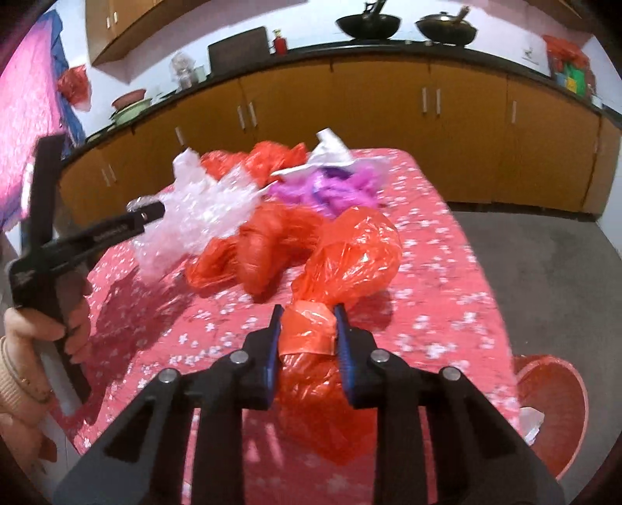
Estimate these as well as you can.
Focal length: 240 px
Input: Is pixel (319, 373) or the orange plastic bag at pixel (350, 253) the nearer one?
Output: pixel (319, 373)
